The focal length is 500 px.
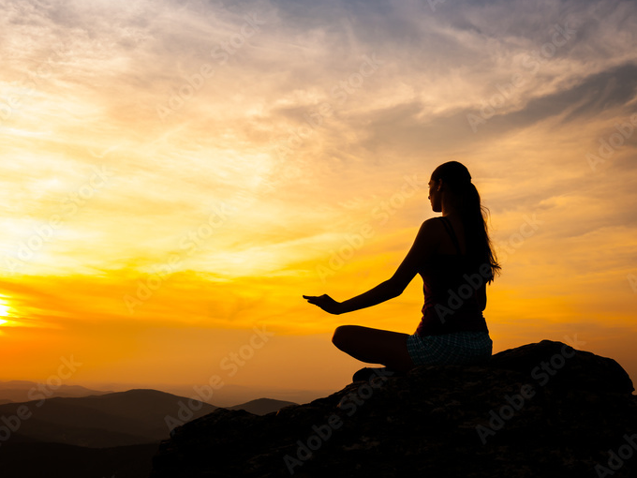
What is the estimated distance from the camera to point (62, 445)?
43.9 m

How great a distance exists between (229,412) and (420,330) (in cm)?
404

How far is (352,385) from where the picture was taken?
9.42 metres

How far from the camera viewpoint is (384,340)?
8.12 meters

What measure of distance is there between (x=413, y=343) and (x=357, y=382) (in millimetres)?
1928

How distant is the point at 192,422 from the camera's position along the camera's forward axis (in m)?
9.33

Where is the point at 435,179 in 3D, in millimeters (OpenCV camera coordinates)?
(1824, -924, 8231)

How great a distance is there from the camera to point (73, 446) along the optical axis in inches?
1704

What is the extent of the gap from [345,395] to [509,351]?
314 cm

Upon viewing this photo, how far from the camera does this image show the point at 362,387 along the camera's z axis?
8923 millimetres

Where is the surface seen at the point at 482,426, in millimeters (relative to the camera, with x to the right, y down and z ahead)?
(2585, 2993, 8176)

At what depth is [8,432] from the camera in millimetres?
57778

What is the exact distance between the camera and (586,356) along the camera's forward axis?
9638 millimetres

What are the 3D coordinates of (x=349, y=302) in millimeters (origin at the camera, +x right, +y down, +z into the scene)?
(438, 915, 7215)

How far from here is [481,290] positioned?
7815 mm
